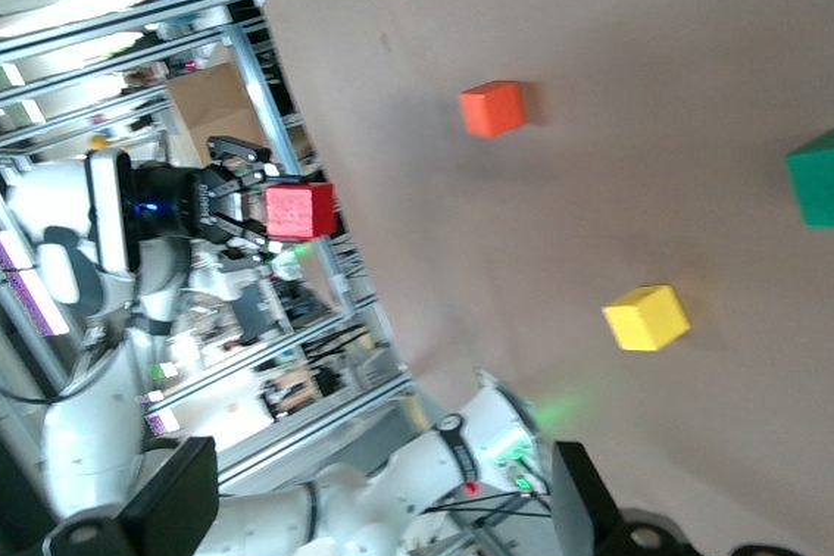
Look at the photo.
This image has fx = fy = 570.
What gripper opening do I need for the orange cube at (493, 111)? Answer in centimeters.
7 cm
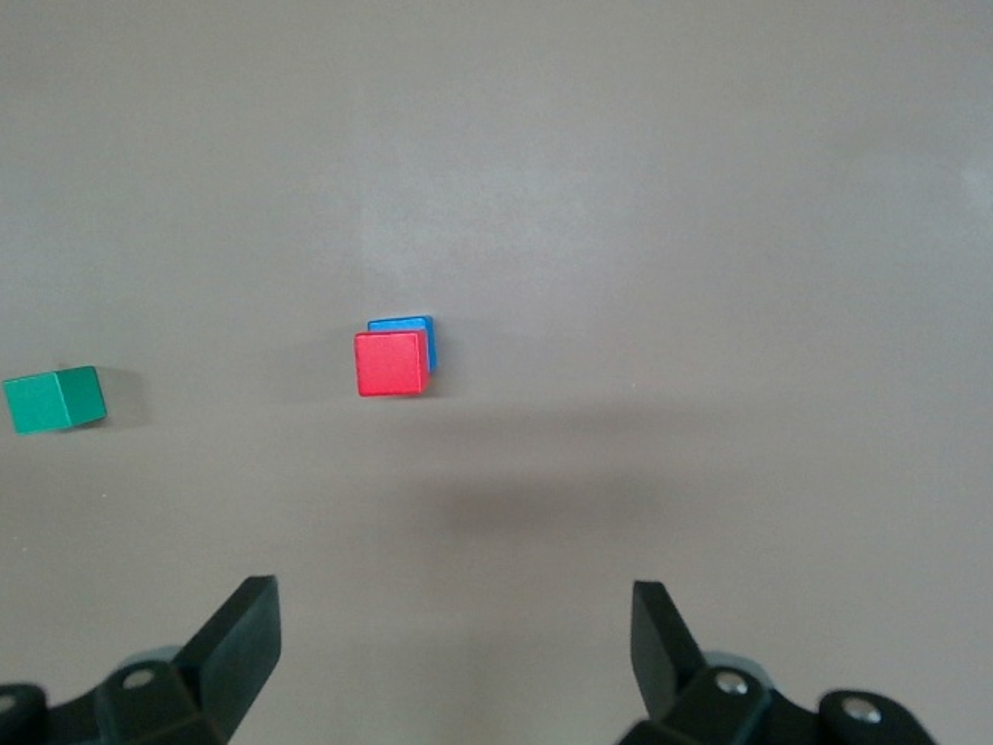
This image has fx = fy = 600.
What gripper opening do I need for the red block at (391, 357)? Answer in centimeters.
5 cm
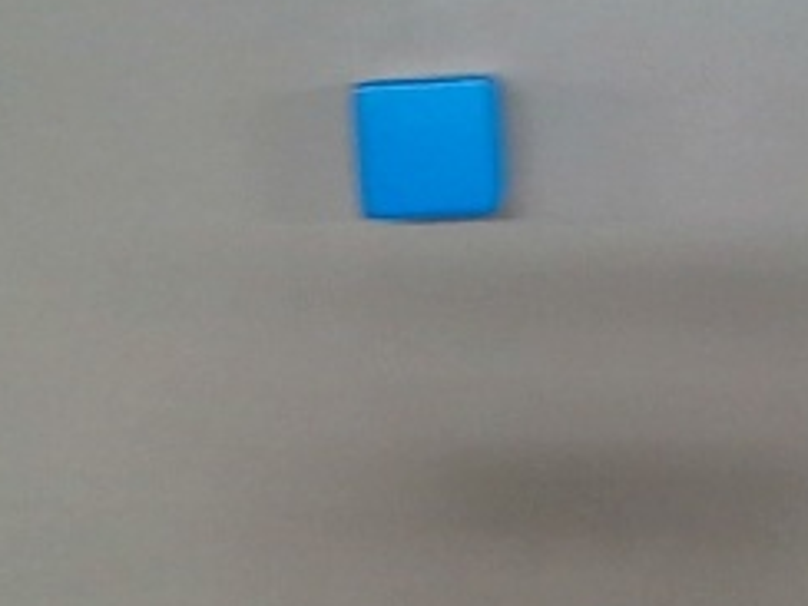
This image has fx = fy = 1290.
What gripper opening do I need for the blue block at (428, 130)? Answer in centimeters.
5 cm
